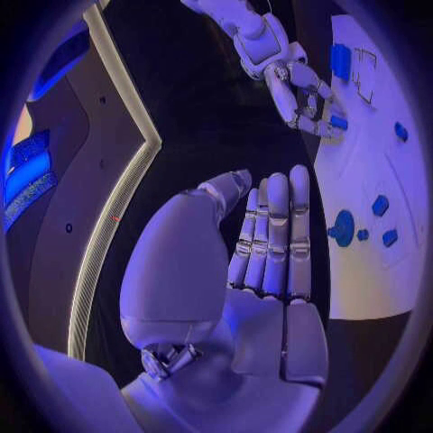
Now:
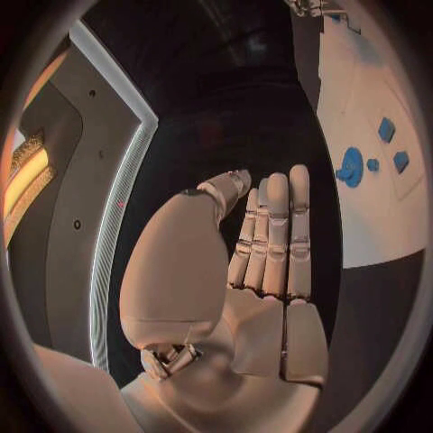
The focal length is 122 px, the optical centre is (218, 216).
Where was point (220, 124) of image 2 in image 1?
[220, 160]
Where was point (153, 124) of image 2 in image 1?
[156, 145]
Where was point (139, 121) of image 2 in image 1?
[143, 139]
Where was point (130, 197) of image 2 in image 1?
[125, 213]
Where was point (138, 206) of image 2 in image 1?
[132, 225]
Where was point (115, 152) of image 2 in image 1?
[115, 165]
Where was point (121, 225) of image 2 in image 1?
[112, 239]
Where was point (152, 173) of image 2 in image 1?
[149, 195]
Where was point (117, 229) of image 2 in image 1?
[108, 243]
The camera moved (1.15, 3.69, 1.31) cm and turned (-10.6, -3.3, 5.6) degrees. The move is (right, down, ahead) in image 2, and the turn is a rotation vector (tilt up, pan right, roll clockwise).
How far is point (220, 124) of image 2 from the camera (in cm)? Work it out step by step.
Same point in image 1: (220, 160)
Lens distortion: too large to triangulate
Depth by eye ~ 85.8 cm
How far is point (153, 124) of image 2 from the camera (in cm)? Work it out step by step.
Same point in image 1: (156, 145)
Lens distortion: too large to triangulate
Depth by eye ~ 140.0 cm
